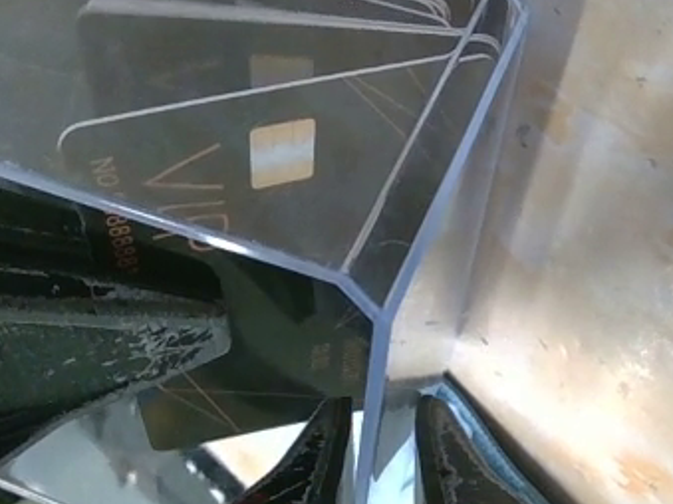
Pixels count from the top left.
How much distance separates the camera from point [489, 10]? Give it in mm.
About 126 millimetres.

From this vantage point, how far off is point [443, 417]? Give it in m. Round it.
About 0.13 metres.

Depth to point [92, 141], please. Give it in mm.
About 125 millimetres.

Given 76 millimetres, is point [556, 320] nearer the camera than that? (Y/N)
N.

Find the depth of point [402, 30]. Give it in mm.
About 131 millimetres.

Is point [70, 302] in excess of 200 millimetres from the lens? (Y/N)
N.

